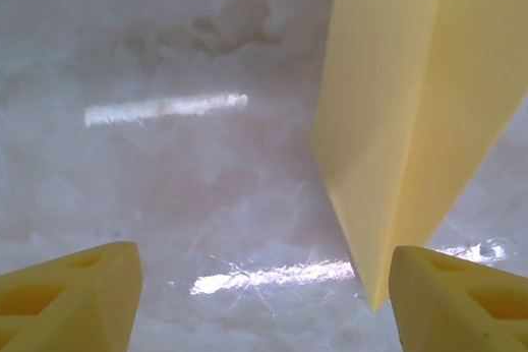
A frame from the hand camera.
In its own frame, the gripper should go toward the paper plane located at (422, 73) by 8.0 cm right and 0.2 cm up.
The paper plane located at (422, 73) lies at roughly 20.5 cm from the camera.
